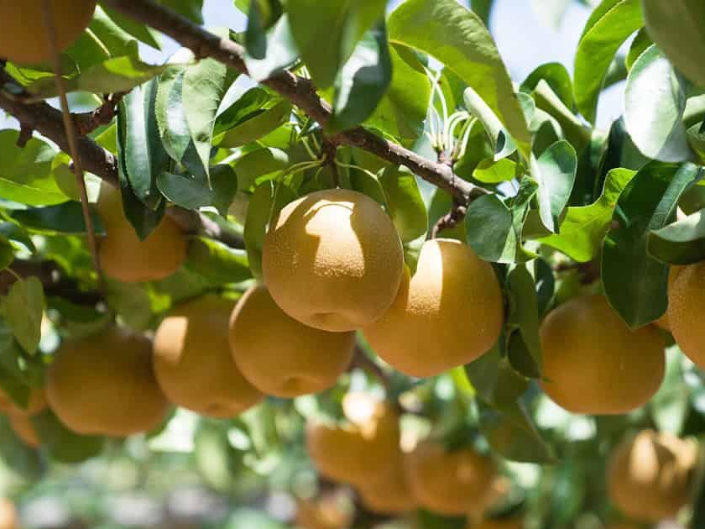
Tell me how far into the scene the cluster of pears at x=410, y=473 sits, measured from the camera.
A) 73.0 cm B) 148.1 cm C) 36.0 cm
B) 148.1 cm
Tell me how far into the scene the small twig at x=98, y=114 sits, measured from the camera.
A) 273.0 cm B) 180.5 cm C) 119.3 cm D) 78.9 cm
D) 78.9 cm
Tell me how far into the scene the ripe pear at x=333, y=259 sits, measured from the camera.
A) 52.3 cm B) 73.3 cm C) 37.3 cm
B) 73.3 cm
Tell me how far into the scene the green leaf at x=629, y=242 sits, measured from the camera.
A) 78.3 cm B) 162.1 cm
A) 78.3 cm
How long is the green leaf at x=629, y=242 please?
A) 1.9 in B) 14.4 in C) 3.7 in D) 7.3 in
C) 3.7 in
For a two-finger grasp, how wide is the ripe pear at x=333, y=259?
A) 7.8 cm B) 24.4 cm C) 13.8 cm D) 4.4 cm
A) 7.8 cm
